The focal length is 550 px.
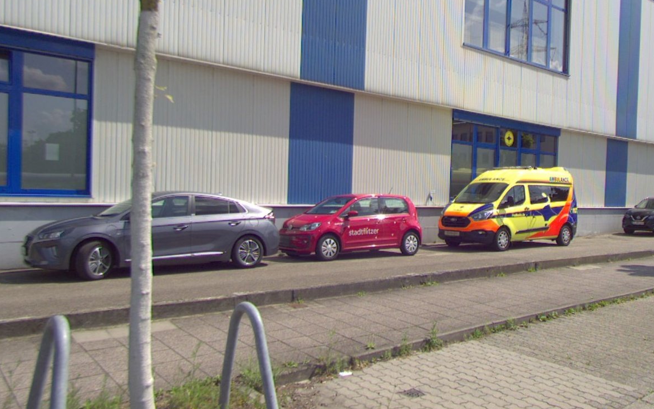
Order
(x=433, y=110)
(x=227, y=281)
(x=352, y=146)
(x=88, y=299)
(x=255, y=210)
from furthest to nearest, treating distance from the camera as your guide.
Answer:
(x=433, y=110), (x=352, y=146), (x=255, y=210), (x=227, y=281), (x=88, y=299)

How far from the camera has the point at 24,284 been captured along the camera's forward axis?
8885mm

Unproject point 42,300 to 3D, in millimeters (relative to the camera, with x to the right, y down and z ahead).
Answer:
(-3646, 1184, 7549)

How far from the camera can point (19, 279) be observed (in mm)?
9411

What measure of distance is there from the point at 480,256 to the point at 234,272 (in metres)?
6.18

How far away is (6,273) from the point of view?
10.2 meters

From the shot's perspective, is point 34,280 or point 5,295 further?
point 34,280

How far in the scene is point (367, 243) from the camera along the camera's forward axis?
1262 cm

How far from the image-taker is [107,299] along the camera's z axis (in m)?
7.58

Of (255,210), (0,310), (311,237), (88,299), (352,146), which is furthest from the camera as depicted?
(352,146)

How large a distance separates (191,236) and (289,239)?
2.69m

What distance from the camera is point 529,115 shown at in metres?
18.9

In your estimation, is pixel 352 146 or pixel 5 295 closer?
pixel 5 295

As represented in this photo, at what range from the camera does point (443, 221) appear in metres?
15.6

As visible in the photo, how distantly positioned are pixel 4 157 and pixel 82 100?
5.59ft

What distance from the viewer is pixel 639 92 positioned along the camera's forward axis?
23488 mm

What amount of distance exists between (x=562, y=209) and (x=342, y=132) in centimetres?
739

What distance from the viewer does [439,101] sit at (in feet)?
53.3

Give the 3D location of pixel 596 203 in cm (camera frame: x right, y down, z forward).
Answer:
(1145, -2, 2244)

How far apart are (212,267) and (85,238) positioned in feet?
7.58

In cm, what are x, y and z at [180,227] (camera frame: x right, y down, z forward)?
(-257, 38, 1013)

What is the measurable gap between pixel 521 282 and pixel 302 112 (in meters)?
7.52

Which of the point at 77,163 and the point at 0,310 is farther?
the point at 77,163
